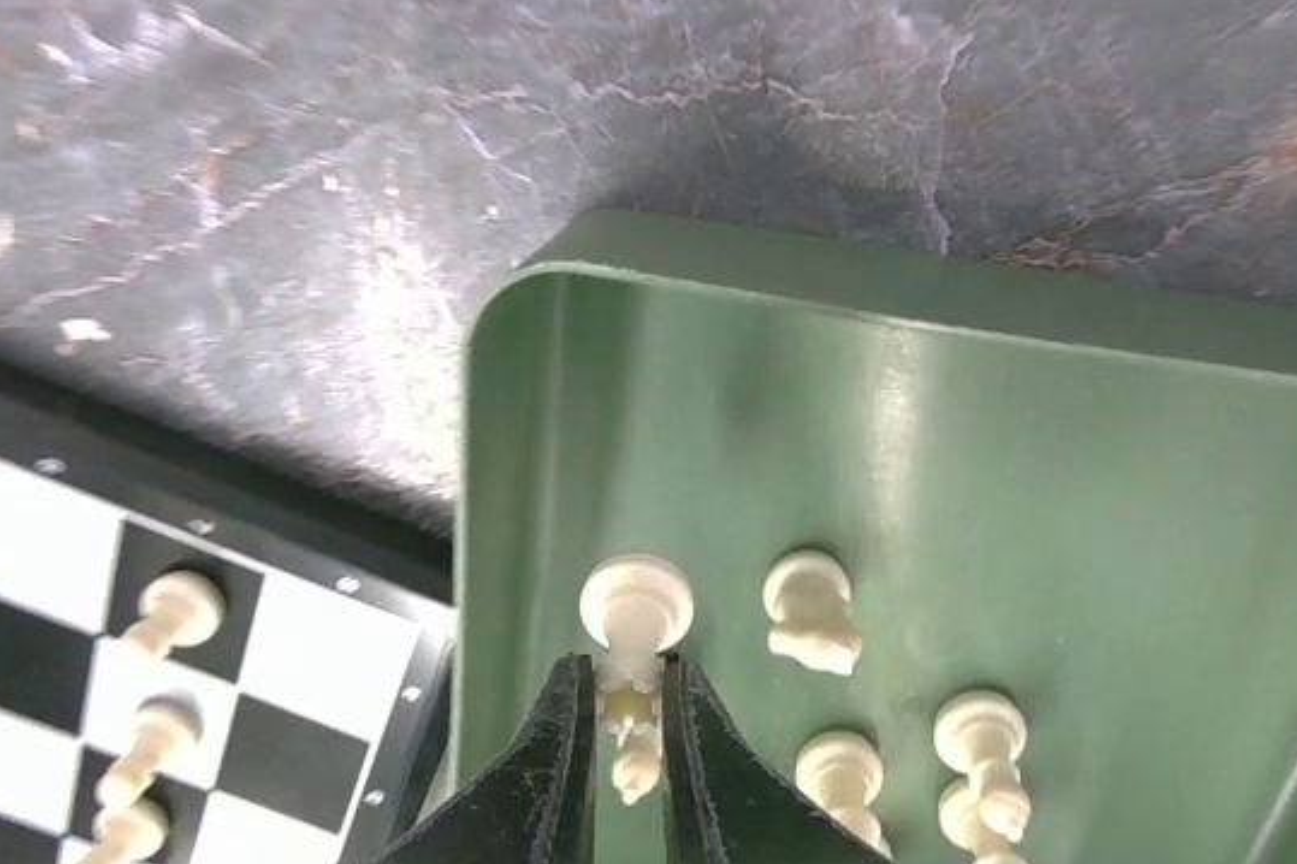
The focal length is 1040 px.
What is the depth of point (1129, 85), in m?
0.17
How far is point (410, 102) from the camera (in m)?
0.18
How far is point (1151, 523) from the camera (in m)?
0.21
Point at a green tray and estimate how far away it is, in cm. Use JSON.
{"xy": [1276, 533], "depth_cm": 20.4}
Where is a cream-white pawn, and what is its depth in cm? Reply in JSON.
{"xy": [816, 636], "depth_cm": 19.5}
